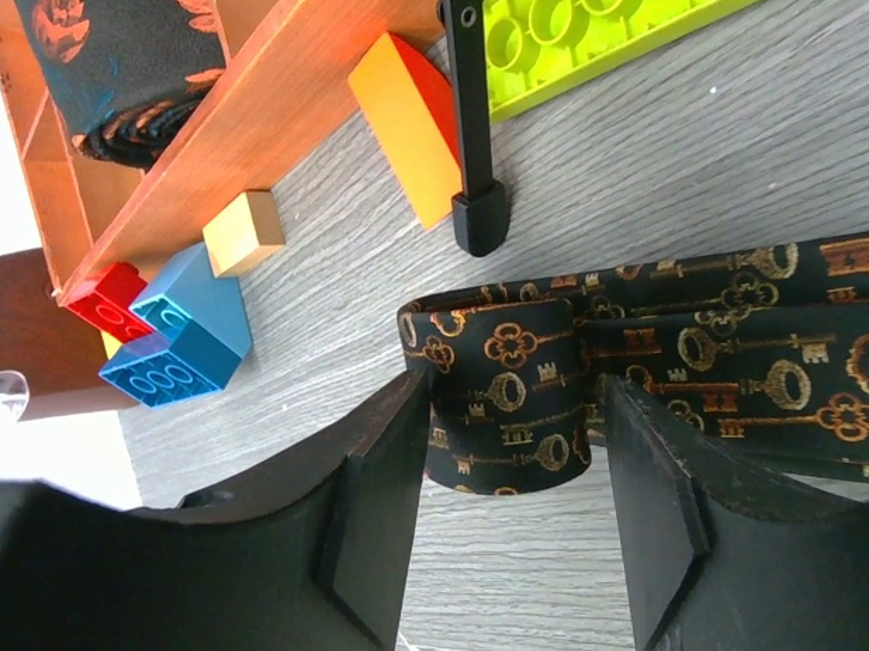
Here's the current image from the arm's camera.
### First claim: the orange block at pixel [398, 82] is nearer the camera than the blue brick at pixel [187, 295]. Second claim: the blue brick at pixel [187, 295] is nearer the camera than the orange block at pixel [398, 82]. Which is true, the second claim or the first claim?
the first claim

### Which side of the orange block at pixel [398, 82], right or left from the camera's view, is nearer to the blue brick at pixel [187, 295] for a hand to reach in?
left

### If a portrait-mode effect kept the foreground crisp and blurred the background, which of the blue brick at pixel [187, 295] or the orange block at pixel [398, 82] would end up sharper?
the orange block

### Suppose the blue brick at pixel [187, 295] gets nudged to the left in the picture; would it end up more centred?
no

